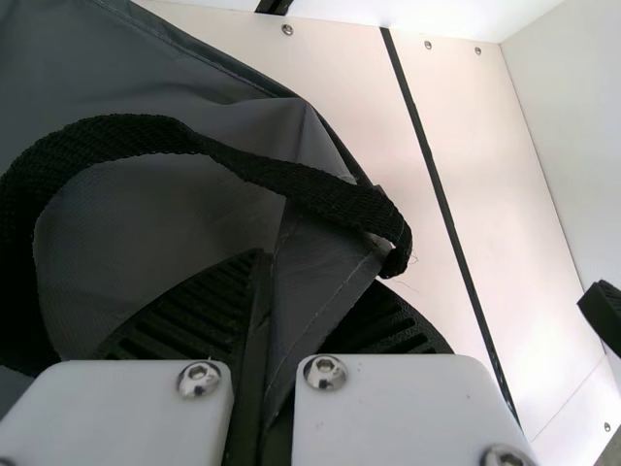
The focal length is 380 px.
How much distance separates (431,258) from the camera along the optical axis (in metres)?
0.473

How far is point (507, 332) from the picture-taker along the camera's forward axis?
0.520m

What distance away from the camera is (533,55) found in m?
0.656

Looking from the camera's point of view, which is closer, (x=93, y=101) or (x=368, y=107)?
(x=93, y=101)

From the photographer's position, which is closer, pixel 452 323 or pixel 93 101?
pixel 93 101

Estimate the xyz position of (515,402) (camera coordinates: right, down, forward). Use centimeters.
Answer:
(27.2, 23.2, 49.6)

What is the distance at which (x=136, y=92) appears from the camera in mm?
284

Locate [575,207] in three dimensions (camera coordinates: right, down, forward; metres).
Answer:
(0.452, -0.034, 0.638)

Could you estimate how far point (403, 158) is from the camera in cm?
48.7

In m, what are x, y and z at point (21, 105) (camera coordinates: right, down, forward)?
(-0.192, -0.081, 0.249)

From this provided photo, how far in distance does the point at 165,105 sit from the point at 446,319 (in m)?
0.389

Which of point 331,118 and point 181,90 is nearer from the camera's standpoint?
point 181,90

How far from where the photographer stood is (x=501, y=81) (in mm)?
665

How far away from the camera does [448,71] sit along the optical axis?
586 mm

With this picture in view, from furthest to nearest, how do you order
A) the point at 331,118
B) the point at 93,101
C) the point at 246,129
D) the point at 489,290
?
the point at 489,290 > the point at 331,118 > the point at 246,129 > the point at 93,101

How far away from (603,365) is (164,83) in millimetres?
774

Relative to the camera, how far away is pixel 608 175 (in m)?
0.595

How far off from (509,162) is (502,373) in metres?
0.333

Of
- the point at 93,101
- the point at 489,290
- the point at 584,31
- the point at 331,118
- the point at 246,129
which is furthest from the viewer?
the point at 584,31

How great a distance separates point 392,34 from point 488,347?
44.8cm

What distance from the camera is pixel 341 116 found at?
44.8cm

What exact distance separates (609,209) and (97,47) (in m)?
0.723

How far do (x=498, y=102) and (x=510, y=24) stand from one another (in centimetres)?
13.2
